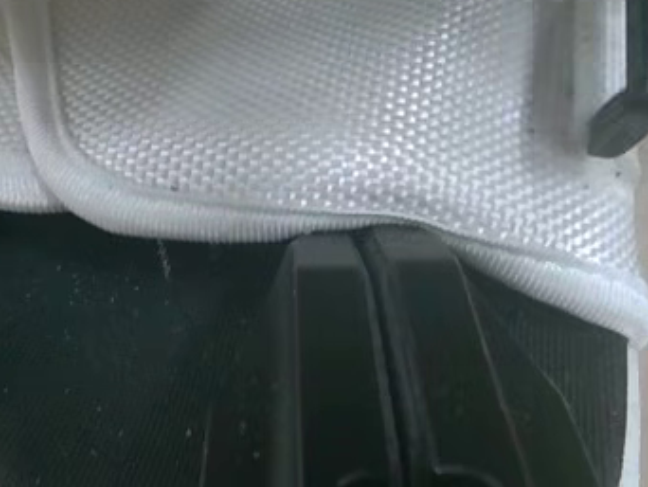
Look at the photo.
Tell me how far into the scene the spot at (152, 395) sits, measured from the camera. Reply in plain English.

9.2 cm.

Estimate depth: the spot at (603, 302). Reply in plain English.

Roughly 9.6 cm from the viewpoint.

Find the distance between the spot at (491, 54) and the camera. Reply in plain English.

About 9.8 cm.

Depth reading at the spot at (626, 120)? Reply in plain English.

Looks like 8.9 cm.

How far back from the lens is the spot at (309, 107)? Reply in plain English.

9.3 cm.

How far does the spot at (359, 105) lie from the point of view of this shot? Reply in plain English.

Maybe 9.3 cm.

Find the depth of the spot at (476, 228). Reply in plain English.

It's 8.9 cm away.

